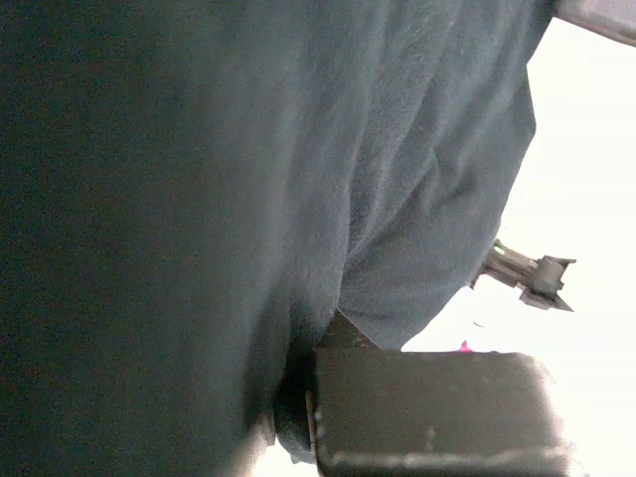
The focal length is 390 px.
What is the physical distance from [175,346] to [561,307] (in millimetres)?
675

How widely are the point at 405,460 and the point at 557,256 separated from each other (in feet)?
2.26

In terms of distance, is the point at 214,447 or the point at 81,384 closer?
the point at 81,384

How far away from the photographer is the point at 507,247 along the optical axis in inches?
25.79

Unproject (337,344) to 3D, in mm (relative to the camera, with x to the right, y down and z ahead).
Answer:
(6, 22, 84)

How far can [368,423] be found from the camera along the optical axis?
0.101 ft

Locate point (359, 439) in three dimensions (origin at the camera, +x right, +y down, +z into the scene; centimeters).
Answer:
(0.4, 1.5, 3.0)

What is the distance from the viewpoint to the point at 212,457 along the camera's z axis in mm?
55

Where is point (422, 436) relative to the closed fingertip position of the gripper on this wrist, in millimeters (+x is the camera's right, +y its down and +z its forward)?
(14, -2, -119)

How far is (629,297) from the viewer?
0.53m

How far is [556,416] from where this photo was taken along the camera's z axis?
0.03 meters

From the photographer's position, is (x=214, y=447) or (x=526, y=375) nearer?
(x=526, y=375)

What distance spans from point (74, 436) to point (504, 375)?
0.116 ft

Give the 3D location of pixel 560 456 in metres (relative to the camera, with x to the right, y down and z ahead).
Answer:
(0.019, 0.016, 0.029)

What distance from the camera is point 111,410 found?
31 millimetres

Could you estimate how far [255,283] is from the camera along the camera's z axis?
0.07 meters

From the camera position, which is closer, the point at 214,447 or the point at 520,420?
the point at 520,420

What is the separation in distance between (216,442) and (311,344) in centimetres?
3.4

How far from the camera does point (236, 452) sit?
0.06 metres

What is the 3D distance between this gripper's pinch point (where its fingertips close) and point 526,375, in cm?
11.9

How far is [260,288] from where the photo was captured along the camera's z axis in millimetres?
74
